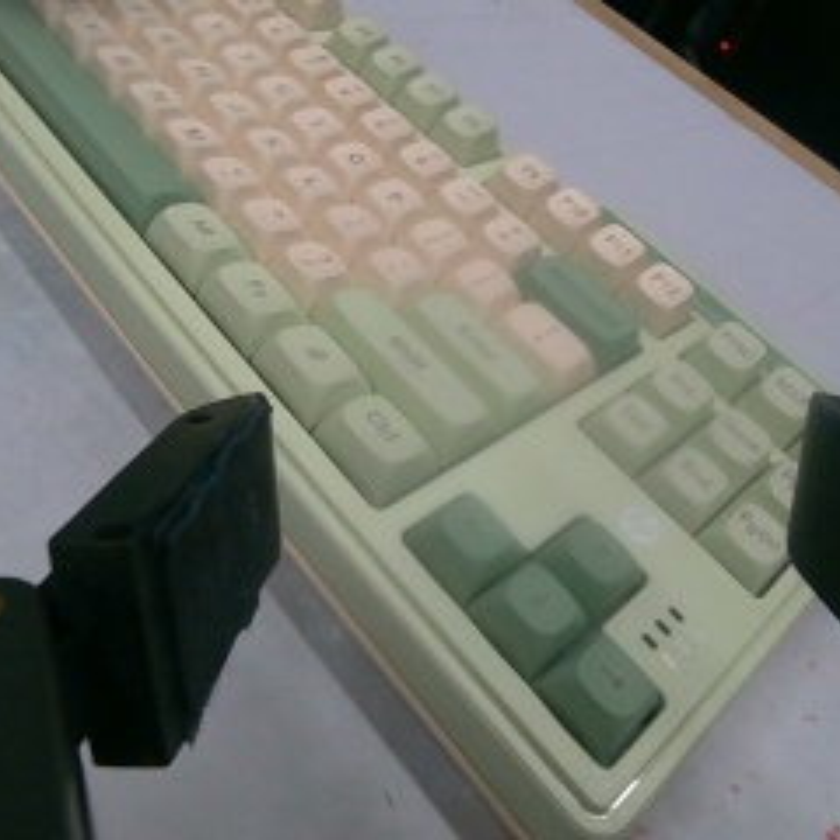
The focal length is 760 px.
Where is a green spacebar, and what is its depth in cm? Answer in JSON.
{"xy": [113, 148], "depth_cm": 19.3}
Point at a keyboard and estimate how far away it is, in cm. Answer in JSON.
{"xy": [348, 260], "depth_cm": 19.7}
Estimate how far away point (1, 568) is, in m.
0.14
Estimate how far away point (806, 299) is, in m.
0.33
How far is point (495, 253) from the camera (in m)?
0.21
